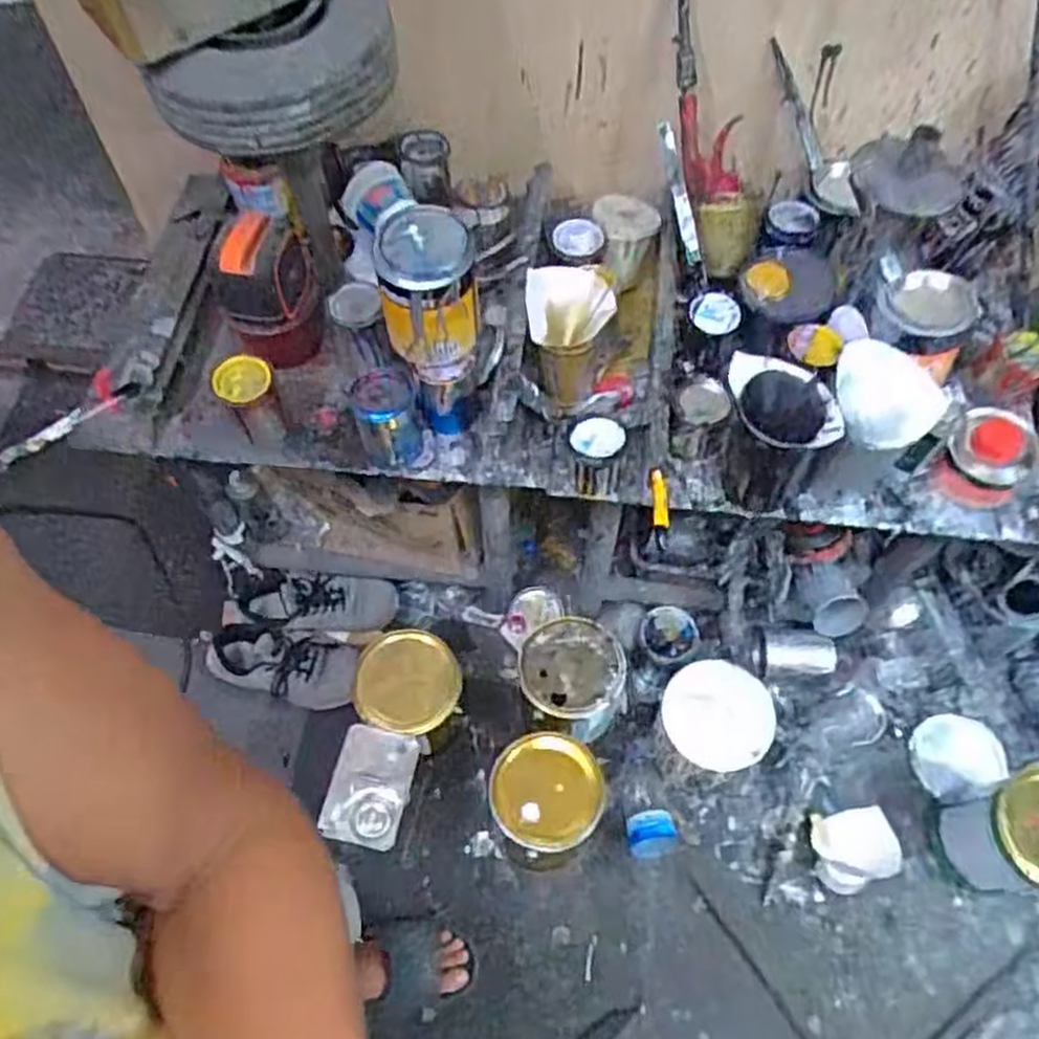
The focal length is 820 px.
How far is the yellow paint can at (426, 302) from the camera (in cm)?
93.5
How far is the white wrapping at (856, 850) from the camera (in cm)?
125.1
